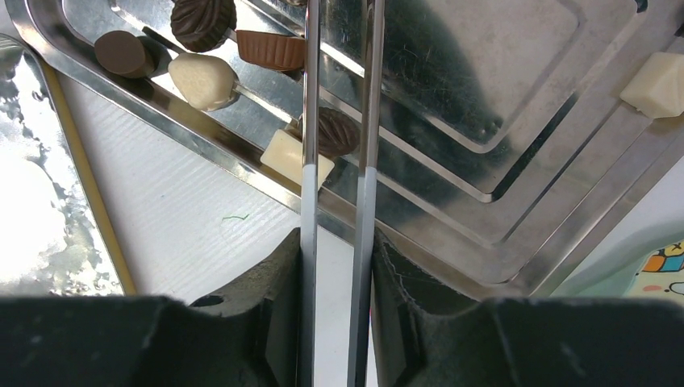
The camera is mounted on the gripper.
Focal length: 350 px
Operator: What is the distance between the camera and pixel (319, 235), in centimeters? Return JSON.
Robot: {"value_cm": 22.0}
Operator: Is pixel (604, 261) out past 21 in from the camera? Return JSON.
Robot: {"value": false}
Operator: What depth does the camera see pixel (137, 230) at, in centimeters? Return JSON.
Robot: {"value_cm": 22.1}
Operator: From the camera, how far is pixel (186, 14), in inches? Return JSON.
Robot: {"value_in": 6.8}
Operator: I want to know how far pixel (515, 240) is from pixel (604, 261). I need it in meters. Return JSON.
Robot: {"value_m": 0.061}
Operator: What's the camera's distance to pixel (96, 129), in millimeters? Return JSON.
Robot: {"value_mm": 204}
